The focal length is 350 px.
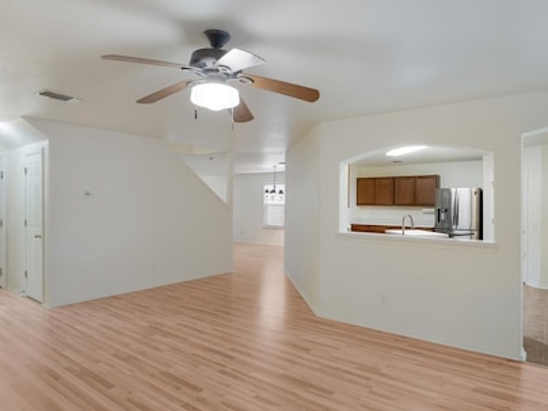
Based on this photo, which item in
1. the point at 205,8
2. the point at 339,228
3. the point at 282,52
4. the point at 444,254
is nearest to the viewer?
the point at 205,8

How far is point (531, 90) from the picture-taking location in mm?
3014

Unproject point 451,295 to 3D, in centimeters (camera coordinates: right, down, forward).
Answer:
(184, 92, 353)

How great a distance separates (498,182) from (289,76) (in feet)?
7.43

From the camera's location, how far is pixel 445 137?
357 cm

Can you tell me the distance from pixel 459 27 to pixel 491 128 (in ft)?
5.70

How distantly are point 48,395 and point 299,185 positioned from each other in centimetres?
431

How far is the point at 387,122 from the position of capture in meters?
3.93

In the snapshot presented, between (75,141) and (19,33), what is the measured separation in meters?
3.12

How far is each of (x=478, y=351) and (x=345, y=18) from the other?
10.8ft

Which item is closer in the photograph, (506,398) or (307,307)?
(506,398)

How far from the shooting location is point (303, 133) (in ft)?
17.4

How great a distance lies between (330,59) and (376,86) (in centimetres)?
76

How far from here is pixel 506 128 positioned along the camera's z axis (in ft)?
10.6

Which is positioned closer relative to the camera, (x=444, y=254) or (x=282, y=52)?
(x=282, y=52)

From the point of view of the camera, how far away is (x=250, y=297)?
214 inches

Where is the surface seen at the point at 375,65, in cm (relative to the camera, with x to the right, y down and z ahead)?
(77, -105, 257)

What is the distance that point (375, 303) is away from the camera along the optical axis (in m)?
4.05

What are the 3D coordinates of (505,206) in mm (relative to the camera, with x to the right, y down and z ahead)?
(2234, 7, 3245)

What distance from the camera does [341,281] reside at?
4340 millimetres

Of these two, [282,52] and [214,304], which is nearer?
[282,52]

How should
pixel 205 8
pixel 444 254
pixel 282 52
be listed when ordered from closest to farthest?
pixel 205 8
pixel 282 52
pixel 444 254

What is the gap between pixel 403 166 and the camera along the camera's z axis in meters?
8.13
